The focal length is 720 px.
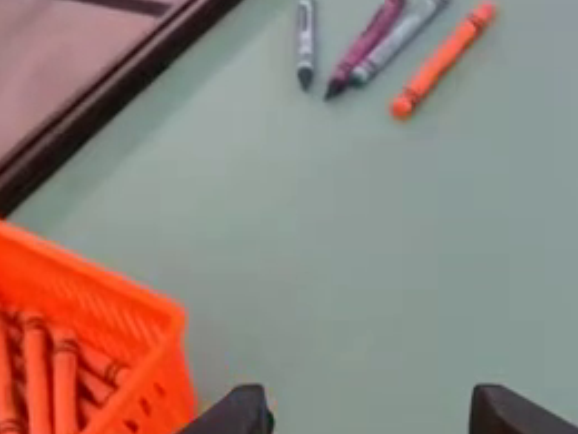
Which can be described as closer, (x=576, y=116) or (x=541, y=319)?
(x=541, y=319)

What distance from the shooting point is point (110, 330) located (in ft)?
0.822

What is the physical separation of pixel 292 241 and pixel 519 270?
0.088 metres

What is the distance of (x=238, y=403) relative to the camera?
97 millimetres

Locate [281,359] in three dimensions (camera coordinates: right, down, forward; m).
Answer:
(-0.003, 0.050, 0.248)

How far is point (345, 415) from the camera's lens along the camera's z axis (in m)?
0.226

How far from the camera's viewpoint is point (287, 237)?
0.953 ft

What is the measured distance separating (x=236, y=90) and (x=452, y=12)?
115 mm

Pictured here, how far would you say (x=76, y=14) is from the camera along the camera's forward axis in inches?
85.58

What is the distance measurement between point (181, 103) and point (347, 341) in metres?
0.182

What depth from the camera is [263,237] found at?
0.294 metres

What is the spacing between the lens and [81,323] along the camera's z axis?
264 mm

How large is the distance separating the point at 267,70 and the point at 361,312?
16.9 centimetres

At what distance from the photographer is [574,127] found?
0.295 metres

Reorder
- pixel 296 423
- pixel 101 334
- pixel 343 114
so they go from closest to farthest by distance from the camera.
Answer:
pixel 296 423, pixel 101 334, pixel 343 114

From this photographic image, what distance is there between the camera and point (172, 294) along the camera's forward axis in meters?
0.286

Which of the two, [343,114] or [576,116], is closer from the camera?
[576,116]

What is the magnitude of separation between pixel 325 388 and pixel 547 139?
14.0 cm

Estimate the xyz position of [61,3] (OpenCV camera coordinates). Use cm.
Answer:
(-68.2, -63.3, 224.8)

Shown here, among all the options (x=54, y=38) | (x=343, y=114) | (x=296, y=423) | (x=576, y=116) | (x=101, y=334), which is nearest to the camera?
(x=296, y=423)

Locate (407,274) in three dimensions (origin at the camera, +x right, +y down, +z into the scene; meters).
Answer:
(0.043, 0.021, 0.262)

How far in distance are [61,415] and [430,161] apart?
0.574ft

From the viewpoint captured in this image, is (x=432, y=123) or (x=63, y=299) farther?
(x=432, y=123)
